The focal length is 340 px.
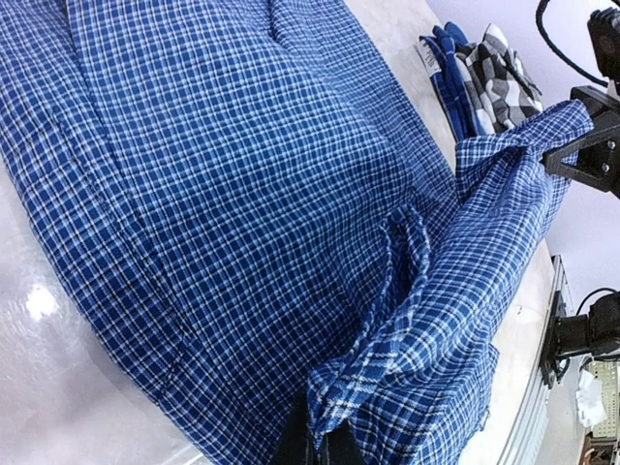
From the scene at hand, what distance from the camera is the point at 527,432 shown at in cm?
34.9

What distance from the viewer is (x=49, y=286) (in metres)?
0.11

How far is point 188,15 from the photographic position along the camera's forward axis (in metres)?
0.15

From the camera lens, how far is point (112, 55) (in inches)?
5.31

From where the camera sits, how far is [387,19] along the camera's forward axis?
0.36m

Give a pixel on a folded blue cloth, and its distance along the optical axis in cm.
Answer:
(448, 72), 35.8 cm

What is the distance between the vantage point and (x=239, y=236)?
161mm

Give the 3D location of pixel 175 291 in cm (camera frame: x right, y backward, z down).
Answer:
(-5.8, -13.8, 2.5)

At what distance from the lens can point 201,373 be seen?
0.14 m

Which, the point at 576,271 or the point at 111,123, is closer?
the point at 111,123

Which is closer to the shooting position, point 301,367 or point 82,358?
point 82,358

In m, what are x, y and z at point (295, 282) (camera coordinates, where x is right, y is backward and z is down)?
(-0.008, -0.175, 0.025)

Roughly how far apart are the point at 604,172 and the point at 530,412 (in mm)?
352

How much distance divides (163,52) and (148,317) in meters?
0.13

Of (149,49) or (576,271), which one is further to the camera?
(576,271)

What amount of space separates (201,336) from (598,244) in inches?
30.03

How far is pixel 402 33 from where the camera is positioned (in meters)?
0.38

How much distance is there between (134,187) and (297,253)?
0.09 meters
